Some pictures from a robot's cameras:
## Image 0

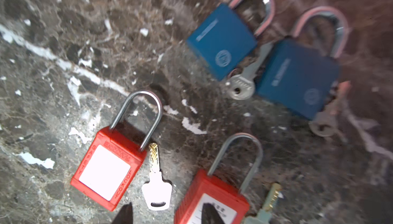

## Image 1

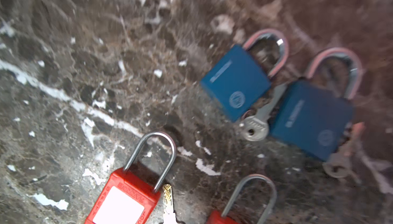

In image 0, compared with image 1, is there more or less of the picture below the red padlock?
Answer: more
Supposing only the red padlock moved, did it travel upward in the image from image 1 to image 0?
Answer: yes
